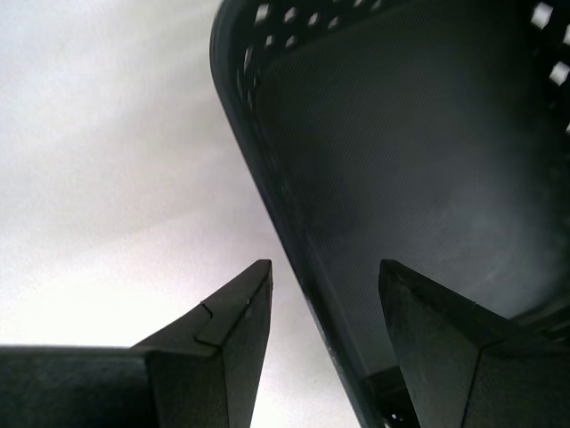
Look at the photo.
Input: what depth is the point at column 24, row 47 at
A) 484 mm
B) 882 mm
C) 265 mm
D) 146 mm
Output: D
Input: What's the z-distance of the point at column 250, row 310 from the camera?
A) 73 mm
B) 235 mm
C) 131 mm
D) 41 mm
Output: A
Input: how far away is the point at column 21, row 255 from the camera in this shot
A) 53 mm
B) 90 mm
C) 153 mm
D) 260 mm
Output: C
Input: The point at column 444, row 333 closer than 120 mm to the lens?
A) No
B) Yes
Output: B
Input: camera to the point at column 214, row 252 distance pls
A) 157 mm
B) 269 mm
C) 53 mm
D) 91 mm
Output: A
